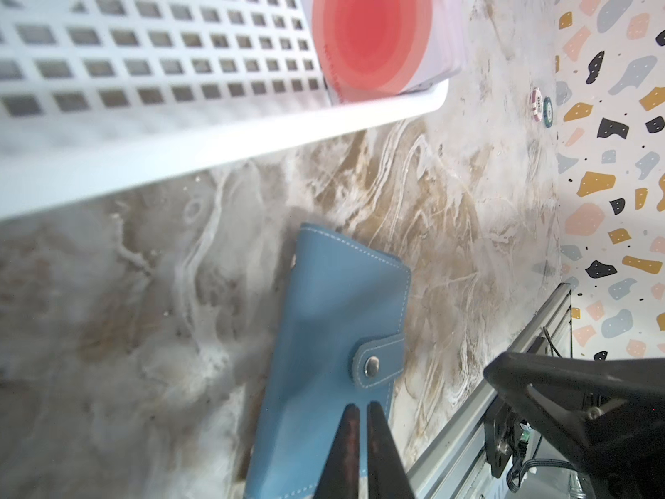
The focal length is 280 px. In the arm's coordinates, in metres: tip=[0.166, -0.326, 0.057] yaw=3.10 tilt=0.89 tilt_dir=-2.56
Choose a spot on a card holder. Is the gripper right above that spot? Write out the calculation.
Card holder: pixel (336, 311)
Going straight down, the gripper lands at: (308, 395)
Gap right in the image: about 0.013 m
Gap up in the image: about 0.031 m
Image right, in the arm's axes = (cos(yaw), sin(yaw)) = (cos(3.10), sin(3.10)) = (-0.999, 0.042)
Image up, in the arm's axes = (-sin(yaw), cos(yaw)) = (-0.042, -0.999)
Move = gap right * image right + gap up * image up = 0.013 * (-0.999, 0.042) + 0.031 * (-0.042, -0.999) = (-0.014, -0.030) m
Goal = tip + move = (0.166, -0.326) + (-0.014, -0.030) = (0.152, -0.356) m
Distance to move = sqrt((-0.014)^2 + (-0.030)^2) = 0.033 m
Lined up (within 0.02 m)? 0.033 >= 0.02, so no
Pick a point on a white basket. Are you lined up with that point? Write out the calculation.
White basket: pixel (227, 134)
Going straight down, the gripper lands at: (308, 395)
Gap right in the image: about -0.041 m
Gap up in the image: about 0.080 m
Image right, in the arm's axes = (cos(yaw), sin(yaw)) = (cos(3.10), sin(3.10)) = (-0.999, 0.042)
Image up, in the arm's axes = (-sin(yaw), cos(yaw)) = (-0.042, -0.999)
Move = gap right * image right + gap up * image up = -0.041 * (-0.999, 0.042) + 0.080 * (-0.042, -0.999) = (0.038, -0.082) m
Goal = tip + move = (0.166, -0.326) + (0.038, -0.082) = (0.204, -0.408) m
Distance to move = sqrt(0.038^2 + (-0.082)^2) = 0.090 m
Lined up (within 0.02 m)? 0.090 >= 0.02, so no
